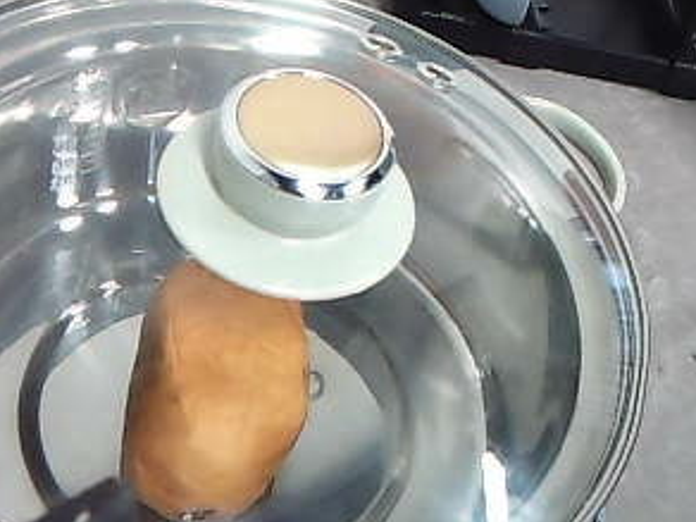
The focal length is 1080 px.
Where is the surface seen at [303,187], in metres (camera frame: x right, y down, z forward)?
(-0.011, -0.019, 0.279)

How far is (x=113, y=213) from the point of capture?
1.385 ft

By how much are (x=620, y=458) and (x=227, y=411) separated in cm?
12.0

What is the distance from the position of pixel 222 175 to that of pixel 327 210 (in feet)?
0.094

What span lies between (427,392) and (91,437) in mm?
127

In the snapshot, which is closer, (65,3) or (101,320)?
(65,3)

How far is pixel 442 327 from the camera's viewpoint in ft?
1.471

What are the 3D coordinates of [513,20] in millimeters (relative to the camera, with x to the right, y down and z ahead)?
(93, -136, 603)

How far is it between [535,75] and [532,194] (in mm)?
267

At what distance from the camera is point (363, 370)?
452 millimetres

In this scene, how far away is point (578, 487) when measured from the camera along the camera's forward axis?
0.315 meters

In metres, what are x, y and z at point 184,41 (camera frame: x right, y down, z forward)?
(-0.057, -0.078, 0.397)

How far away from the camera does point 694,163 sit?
2.051 ft

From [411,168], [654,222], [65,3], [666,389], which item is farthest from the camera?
[654,222]

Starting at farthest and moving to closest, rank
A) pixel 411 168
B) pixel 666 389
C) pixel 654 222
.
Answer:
pixel 654 222 → pixel 666 389 → pixel 411 168

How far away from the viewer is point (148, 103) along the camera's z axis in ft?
1.333

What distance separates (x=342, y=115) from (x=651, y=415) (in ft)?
0.911

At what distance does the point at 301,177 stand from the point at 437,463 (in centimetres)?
18.3

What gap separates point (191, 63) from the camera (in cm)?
40.2

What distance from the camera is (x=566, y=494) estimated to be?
31.5 cm

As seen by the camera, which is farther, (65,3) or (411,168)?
(411,168)

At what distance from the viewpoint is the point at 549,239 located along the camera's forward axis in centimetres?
38.6
